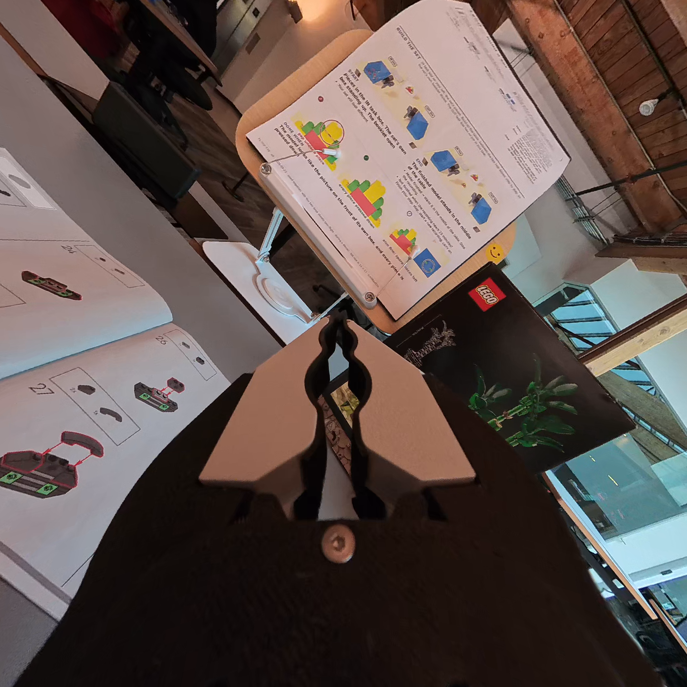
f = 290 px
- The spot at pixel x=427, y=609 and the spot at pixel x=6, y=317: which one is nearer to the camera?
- The spot at pixel x=427, y=609.
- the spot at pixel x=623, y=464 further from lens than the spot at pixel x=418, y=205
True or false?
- True.
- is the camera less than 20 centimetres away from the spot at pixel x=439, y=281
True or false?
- False.
